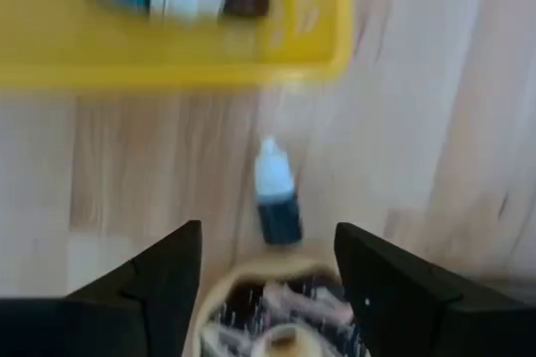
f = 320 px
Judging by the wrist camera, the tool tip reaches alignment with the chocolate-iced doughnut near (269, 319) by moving down.
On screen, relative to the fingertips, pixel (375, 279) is lower.
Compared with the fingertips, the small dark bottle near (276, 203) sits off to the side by 0.7 centimeters to the right.
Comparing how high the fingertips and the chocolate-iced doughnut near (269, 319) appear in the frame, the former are higher.
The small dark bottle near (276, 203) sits 15.2 centimeters from the camera.
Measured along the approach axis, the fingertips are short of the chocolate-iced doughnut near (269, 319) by 1.2 centimeters.
